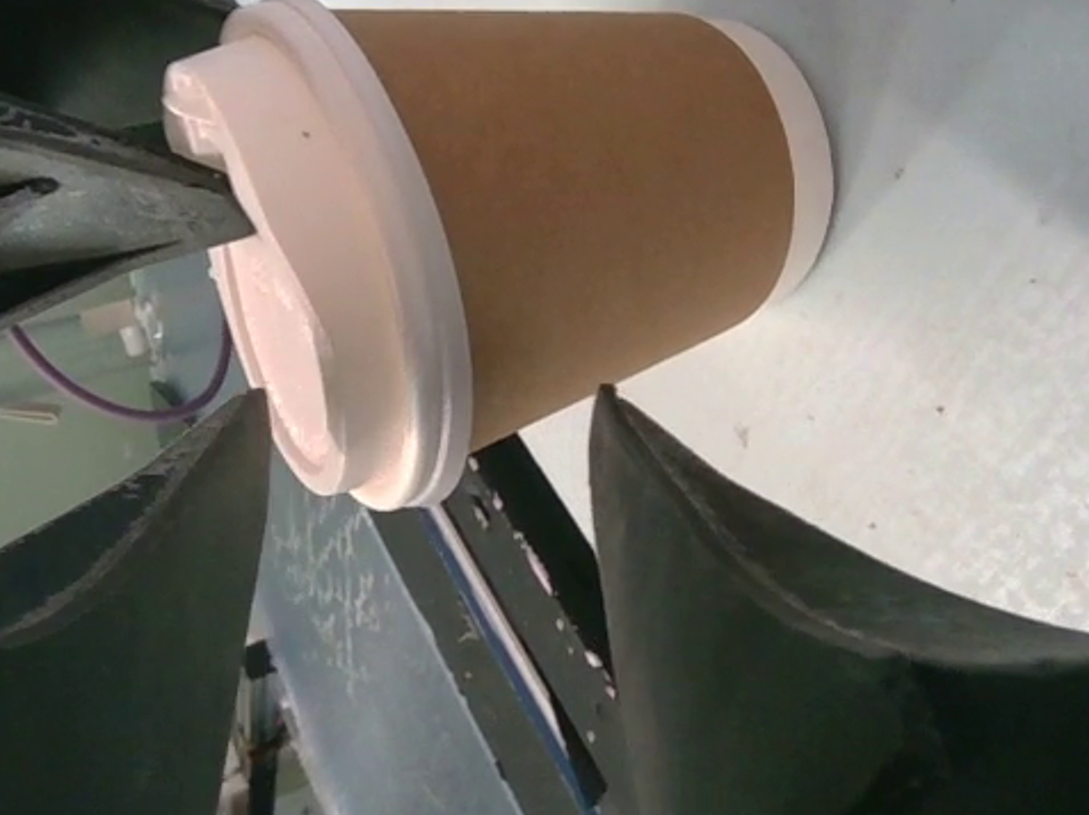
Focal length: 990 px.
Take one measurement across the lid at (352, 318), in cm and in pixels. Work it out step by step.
True size: about 8.5 cm
Edges: (244, 8), (416, 502)
Apparent size = sqrt((416 - 244)^2 + (502 - 8)^2) = 523 px
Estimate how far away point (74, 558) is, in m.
0.085
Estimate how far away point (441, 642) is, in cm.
42.2
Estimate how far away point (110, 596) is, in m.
0.076
